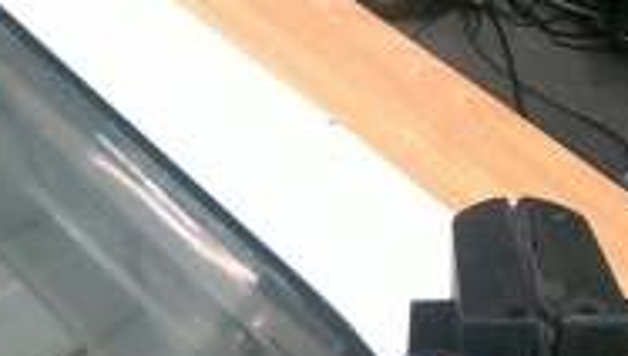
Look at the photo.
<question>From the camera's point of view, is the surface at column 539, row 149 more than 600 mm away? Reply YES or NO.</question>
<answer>NO</answer>
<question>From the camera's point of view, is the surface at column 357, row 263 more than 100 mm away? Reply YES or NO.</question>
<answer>YES</answer>
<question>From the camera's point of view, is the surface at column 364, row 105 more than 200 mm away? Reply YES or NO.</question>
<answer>YES</answer>
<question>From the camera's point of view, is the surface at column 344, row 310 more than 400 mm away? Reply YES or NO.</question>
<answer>NO</answer>
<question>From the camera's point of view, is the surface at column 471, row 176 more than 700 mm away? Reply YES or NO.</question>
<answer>NO</answer>
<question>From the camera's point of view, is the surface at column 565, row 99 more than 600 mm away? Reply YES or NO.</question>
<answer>YES</answer>
